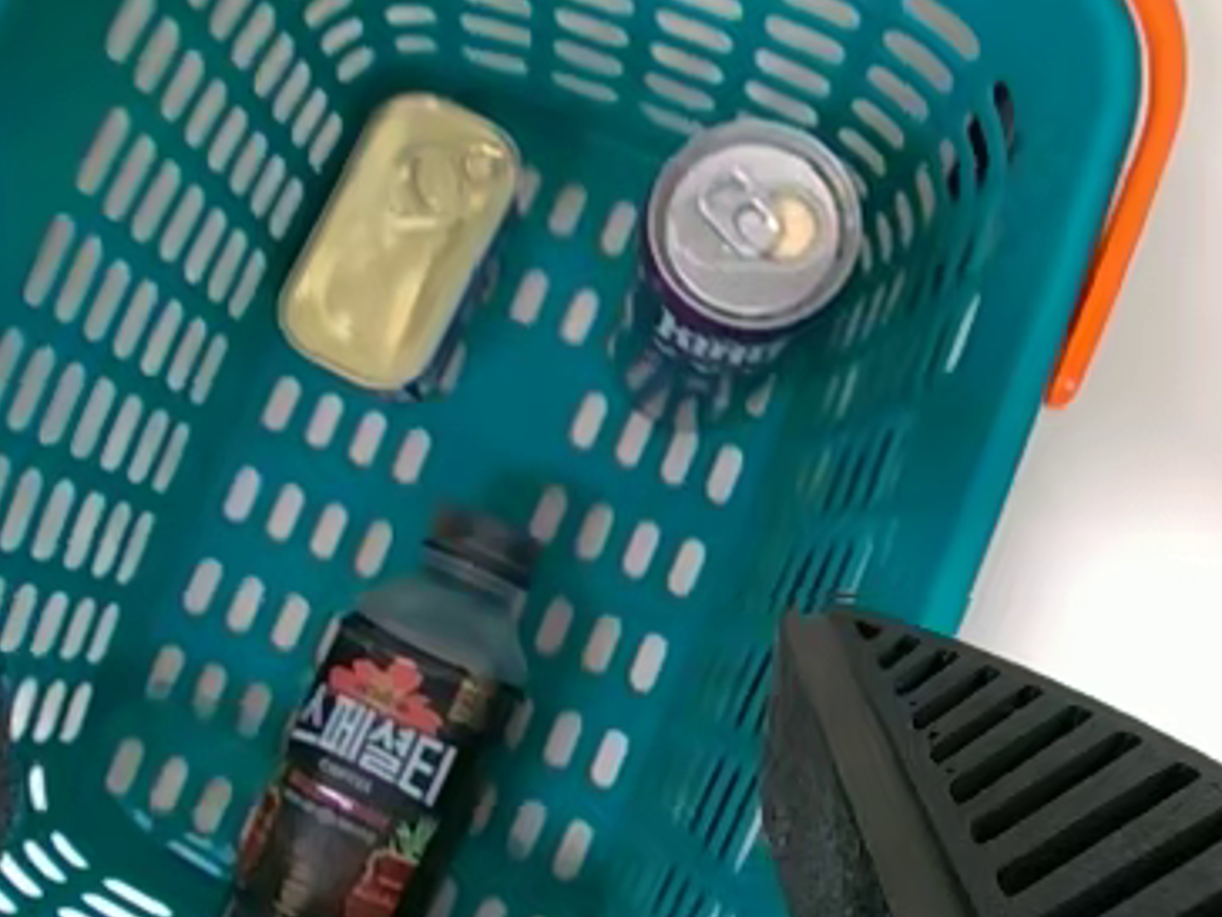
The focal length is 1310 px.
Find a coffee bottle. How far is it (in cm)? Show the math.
Position in the image: (370, 791)
Endpoints: (298, 710), (463, 786)
Apparent size = sqrt((463 - 298)^2 + (786 - 710)^2) = 182 px
Physical size ≈ 5.8 cm
Distance from the camera = focal length * physical size / apparent size = 1310 * 5.8 / 182 = 41.7 cm
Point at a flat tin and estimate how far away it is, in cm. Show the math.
Position in the image: (404, 246)
Endpoints: (334, 370), (469, 107)
Apparent size = sqrt((469 - 334)^2 + (370 - 107)^2) = 296 px
Physical size ≈ 10.3 cm
Distance from the camera = focal length * physical size / apparent size = 1310 * 10.3 / 296 = 45.6 cm
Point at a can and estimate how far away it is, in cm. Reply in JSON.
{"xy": [753, 226], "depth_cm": 33.6}
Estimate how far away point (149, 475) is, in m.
0.450
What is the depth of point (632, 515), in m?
0.482
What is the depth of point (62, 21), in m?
0.323
